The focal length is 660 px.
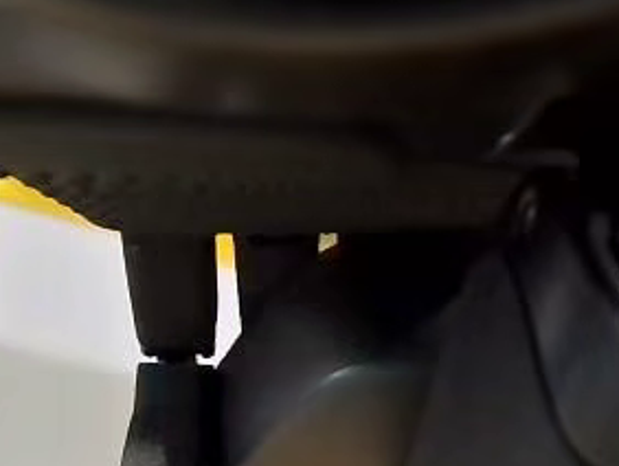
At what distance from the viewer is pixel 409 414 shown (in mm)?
83

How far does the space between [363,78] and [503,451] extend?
0.037 m

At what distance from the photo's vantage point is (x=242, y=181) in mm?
67

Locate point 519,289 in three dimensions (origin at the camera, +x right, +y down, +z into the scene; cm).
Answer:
(2.0, 0.5, 6.4)

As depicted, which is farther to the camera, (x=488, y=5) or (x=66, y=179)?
(x=66, y=179)

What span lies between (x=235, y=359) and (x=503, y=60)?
0.241ft

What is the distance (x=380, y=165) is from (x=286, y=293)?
0.152ft

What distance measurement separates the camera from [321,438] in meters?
0.088

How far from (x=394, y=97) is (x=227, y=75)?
0.013 meters

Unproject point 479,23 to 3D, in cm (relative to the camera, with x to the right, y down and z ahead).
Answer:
(1.2, -1.4, 5.0)

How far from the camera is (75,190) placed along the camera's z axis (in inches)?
2.89

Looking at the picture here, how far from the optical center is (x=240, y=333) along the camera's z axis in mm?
116

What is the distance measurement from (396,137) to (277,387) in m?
0.046

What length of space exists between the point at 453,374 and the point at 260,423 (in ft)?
0.113

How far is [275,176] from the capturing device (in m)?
0.066

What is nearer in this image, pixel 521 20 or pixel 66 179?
pixel 521 20

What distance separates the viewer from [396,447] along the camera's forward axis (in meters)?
0.086

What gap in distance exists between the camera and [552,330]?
59 millimetres

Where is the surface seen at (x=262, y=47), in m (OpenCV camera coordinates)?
(-0.003, -0.013, 0.052)

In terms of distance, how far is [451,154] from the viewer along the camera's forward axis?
0.205 ft
